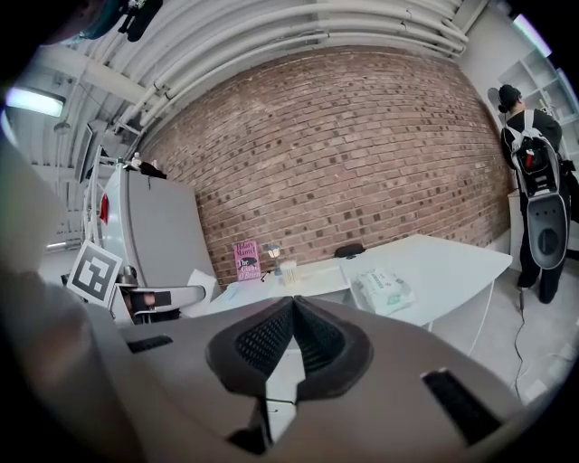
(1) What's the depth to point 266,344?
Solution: 2.6 in
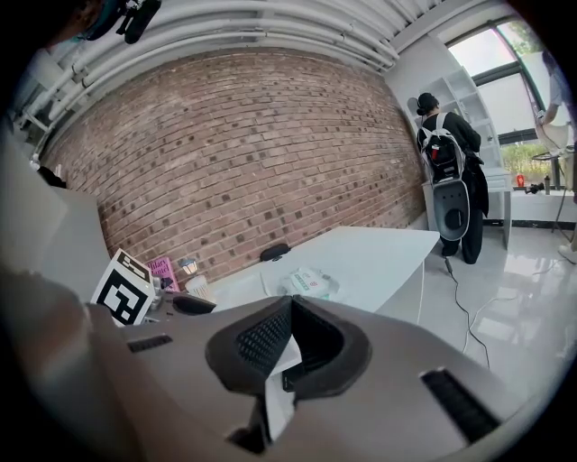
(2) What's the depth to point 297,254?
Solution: 26.5 in
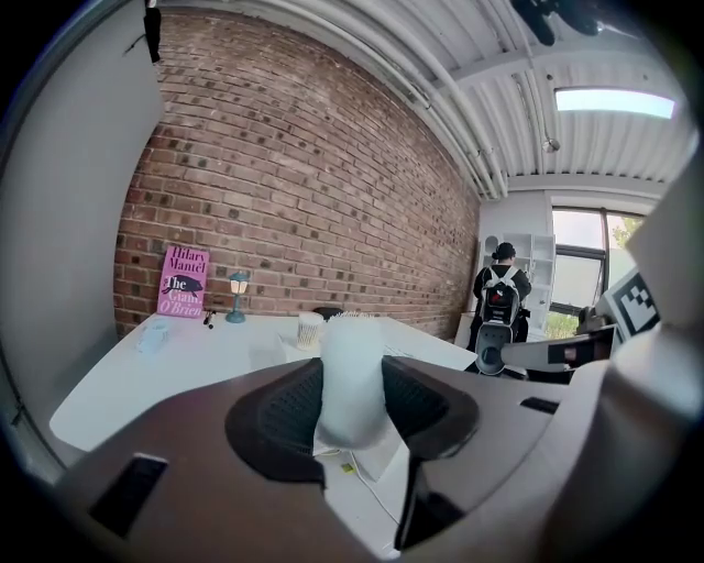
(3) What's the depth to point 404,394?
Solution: 2.7 in
